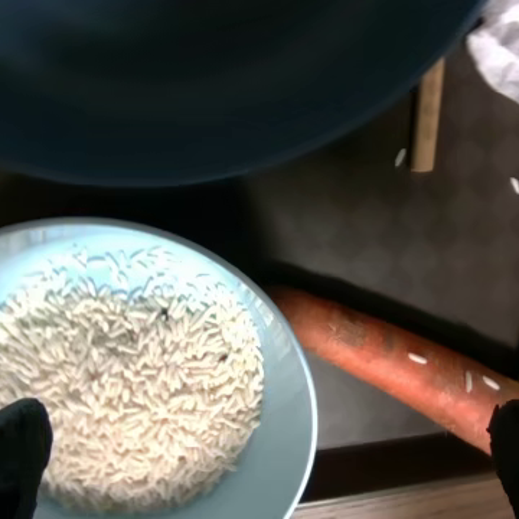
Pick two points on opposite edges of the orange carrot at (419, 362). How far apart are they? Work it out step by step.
Real size ≈ 2.3 cm
Edges: (401, 399), (430, 341)
Size in the image = √((430 − 401)² + (399 − 341)²) = 65 px
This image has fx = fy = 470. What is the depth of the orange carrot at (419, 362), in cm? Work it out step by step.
Depth = focal length × real size / size in the image = 470 × 2.3 / 65 = 16.6 cm
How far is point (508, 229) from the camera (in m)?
0.174
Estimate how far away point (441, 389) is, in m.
0.162
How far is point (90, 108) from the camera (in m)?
0.134
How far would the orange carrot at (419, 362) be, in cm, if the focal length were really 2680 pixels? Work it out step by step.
Depth = focal length × real size / size in the image = 2680 × 2.3 / 65 = 94.8 cm
